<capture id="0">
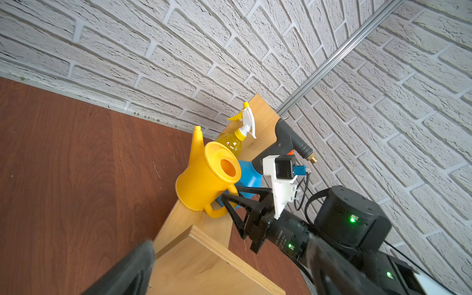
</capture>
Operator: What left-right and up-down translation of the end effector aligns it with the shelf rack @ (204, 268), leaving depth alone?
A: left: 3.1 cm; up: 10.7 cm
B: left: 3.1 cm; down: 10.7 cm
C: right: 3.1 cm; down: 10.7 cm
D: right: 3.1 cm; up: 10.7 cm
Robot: B
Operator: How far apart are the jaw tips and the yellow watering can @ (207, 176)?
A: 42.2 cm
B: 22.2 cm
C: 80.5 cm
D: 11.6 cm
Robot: B
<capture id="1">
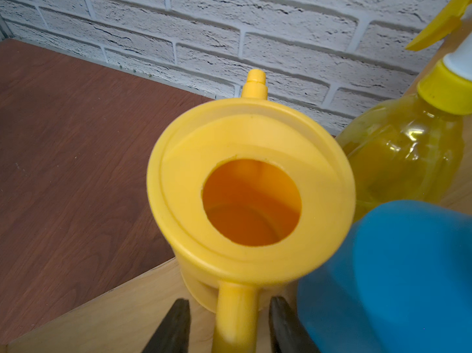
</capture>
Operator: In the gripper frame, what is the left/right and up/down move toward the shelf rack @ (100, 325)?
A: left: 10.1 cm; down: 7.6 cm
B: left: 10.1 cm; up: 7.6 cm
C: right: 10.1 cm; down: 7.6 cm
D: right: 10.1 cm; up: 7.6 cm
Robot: A
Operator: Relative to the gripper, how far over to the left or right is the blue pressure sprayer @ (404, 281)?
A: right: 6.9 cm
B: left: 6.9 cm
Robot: A
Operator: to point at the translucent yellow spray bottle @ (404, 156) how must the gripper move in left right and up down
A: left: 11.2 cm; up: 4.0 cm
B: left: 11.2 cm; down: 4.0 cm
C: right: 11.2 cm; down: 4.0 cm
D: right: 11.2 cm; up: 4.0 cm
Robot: D
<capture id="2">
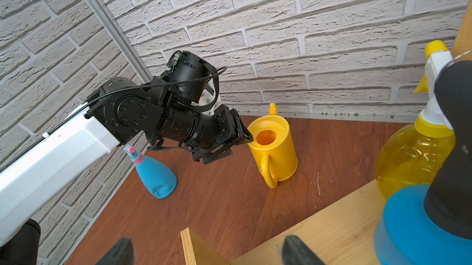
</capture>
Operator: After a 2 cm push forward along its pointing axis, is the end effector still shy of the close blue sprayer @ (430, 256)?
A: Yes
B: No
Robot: A
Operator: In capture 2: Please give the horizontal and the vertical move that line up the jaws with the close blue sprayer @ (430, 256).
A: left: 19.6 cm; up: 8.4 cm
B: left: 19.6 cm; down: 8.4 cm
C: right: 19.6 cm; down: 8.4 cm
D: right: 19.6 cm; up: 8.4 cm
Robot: C
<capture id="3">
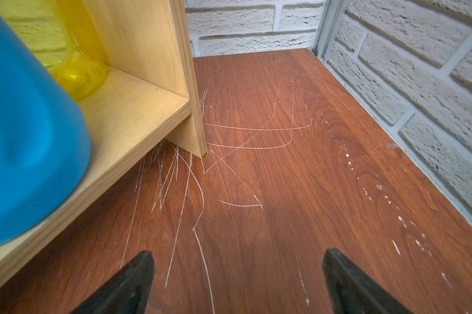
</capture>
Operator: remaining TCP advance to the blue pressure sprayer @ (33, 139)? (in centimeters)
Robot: 1.3 cm
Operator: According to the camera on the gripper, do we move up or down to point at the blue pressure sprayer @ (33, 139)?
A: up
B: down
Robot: A
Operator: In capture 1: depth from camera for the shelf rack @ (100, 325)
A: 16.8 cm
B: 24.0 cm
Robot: A
